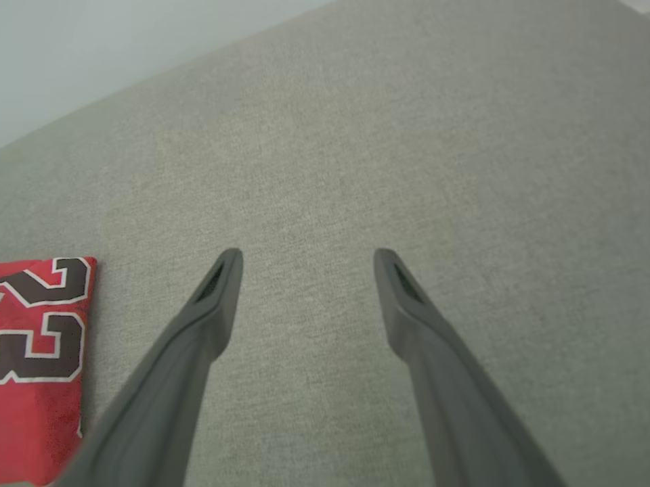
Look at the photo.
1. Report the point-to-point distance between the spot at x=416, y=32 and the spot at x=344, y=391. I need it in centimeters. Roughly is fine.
30 centimeters
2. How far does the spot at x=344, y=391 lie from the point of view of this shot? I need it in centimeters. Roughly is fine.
17 centimeters
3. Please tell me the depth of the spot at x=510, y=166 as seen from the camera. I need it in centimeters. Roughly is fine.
20 centimeters
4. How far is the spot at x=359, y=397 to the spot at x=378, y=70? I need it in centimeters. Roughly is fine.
24 centimeters
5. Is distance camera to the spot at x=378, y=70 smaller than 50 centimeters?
yes
